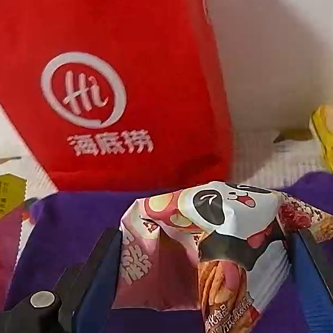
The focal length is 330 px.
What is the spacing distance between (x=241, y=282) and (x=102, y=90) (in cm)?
23.5

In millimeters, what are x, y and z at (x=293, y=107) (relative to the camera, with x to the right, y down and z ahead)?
(164, -76, 405)

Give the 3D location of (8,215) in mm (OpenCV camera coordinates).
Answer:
(-105, 33, 201)

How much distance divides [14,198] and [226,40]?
28.4cm

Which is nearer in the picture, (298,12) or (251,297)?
(251,297)

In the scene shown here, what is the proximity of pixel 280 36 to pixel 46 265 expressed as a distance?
1.195 ft

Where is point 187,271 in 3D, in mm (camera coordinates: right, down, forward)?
(6, 35, 108)

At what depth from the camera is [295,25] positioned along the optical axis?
332mm

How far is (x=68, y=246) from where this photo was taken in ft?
1.156

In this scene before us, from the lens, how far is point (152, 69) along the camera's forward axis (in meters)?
0.266

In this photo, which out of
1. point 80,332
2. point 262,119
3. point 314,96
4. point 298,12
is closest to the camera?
point 80,332

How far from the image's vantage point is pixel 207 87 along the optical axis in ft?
0.912

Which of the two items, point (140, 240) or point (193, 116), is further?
point (193, 116)

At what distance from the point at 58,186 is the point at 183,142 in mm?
185

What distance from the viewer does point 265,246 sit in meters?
0.099

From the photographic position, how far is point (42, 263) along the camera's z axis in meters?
0.333

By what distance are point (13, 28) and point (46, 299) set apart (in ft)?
0.848

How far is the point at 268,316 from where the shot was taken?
0.820 ft

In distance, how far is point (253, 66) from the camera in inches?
14.85

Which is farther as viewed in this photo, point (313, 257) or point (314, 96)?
point (314, 96)

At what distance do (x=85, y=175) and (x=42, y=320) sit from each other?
32.2 cm

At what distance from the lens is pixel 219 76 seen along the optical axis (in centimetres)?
35.6

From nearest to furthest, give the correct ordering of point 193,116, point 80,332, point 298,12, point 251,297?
point 80,332 < point 251,297 < point 193,116 < point 298,12
